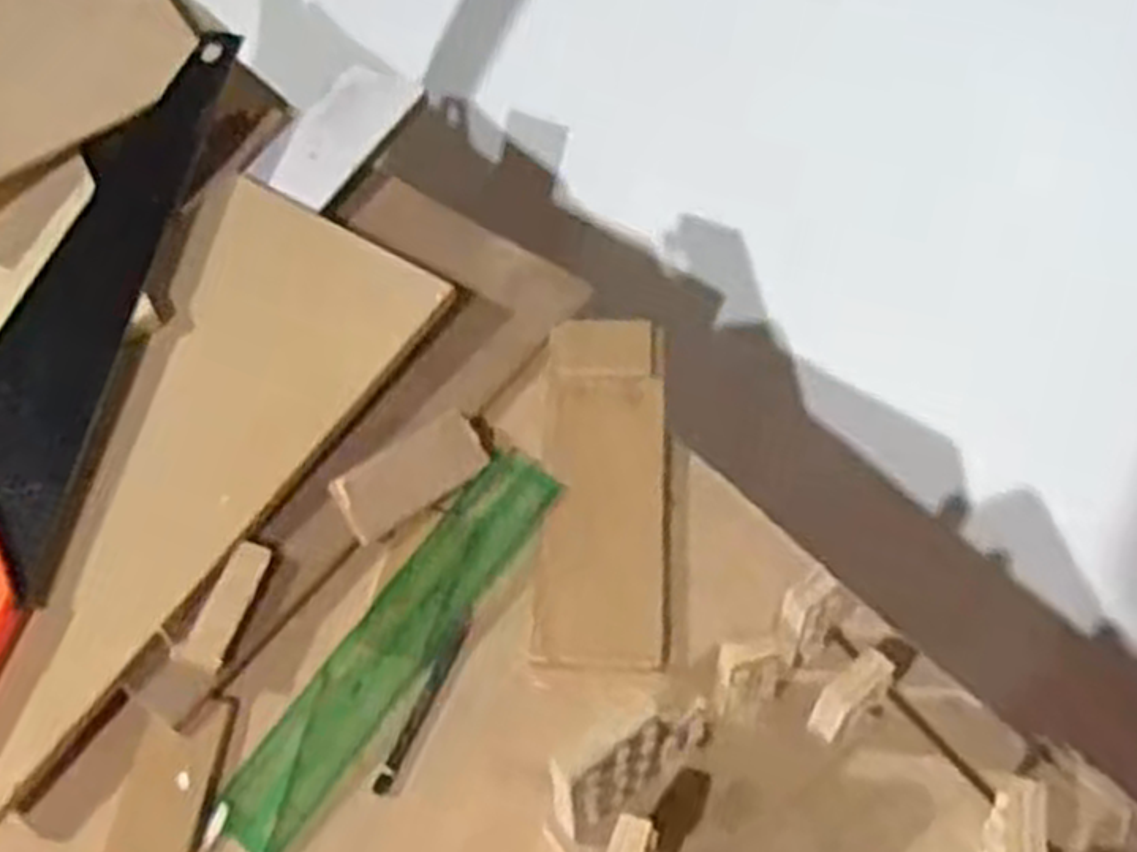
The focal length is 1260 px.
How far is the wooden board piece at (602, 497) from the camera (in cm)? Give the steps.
Opposite edges: (615, 320), (600, 672)
True size ≈ 20.8 cm
Apparent size = sqrt((615 - 600)^2 + (672 - 320)^2) = 352 px
Depth = focal length * true size / apparent size = 1260 * 20.8 / 352 = 74.5 cm
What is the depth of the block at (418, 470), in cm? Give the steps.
Opposite edges: (343, 518), (480, 431)
True size ≈ 9.7 cm
Apparent size = sqrt((480 - 343)^2 + (518 - 431)^2) = 162 px
Depth = focal length * true size / apparent size = 1260 * 9.7 / 162 = 75.4 cm
